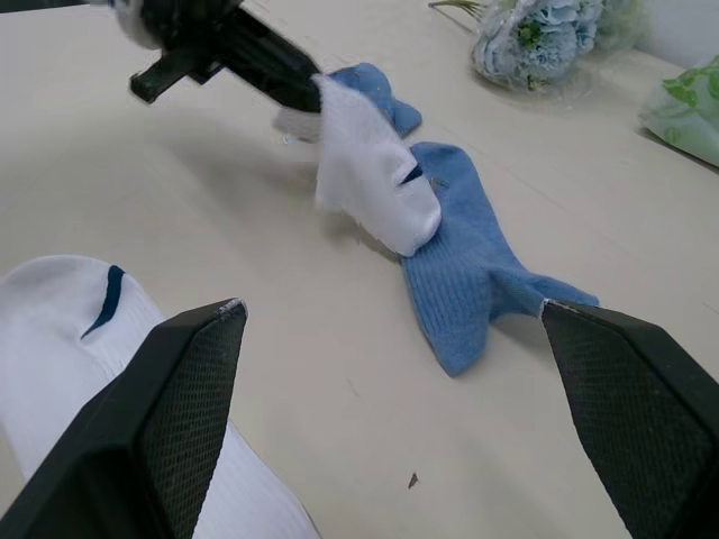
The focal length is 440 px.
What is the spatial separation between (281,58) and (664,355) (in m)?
0.23

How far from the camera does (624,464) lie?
74mm

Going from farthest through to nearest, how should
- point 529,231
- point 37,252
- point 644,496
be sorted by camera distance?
point 529,231 > point 37,252 > point 644,496

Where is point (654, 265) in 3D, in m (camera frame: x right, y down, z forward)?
(0.199, -0.003, 0.296)

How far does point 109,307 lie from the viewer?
0.23 meters

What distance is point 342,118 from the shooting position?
242 mm

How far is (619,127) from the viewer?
431 mm

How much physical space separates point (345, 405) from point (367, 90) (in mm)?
282

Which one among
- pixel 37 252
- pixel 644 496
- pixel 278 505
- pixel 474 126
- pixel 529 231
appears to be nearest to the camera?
pixel 644 496

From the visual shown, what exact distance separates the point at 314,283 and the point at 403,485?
119 mm

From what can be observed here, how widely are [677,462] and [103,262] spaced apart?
0.25 meters

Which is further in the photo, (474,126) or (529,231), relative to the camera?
(474,126)

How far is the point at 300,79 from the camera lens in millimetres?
243

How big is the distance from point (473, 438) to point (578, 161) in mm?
282

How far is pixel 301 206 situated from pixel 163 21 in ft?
0.43

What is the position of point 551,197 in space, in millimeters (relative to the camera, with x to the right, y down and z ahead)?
(146, -55, 336)

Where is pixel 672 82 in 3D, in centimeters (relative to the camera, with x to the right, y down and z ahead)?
(28.0, -16.8, 39.0)

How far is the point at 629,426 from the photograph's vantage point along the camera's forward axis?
2.84 inches

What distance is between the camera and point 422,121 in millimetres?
397

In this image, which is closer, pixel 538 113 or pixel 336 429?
pixel 336 429

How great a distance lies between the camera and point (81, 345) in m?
0.22

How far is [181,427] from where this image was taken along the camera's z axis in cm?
6.8

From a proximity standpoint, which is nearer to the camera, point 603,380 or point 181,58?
point 603,380
